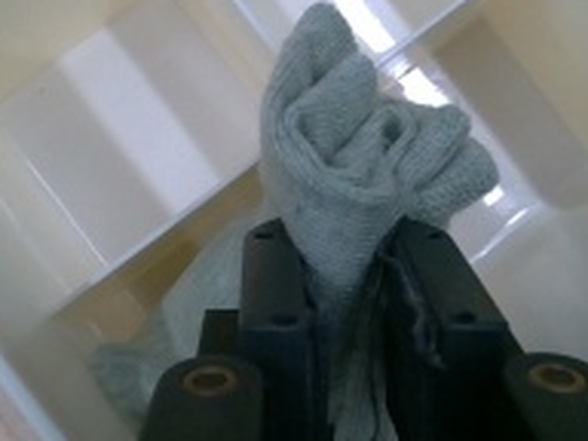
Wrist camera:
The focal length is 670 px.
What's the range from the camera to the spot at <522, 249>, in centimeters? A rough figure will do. 17 cm
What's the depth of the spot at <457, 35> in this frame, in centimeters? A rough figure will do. 18 cm
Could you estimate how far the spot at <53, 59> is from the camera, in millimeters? 169 mm
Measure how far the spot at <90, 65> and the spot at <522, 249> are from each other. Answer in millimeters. 122 mm
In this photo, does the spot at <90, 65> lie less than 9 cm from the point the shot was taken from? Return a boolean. False
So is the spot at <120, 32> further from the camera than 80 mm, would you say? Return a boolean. True
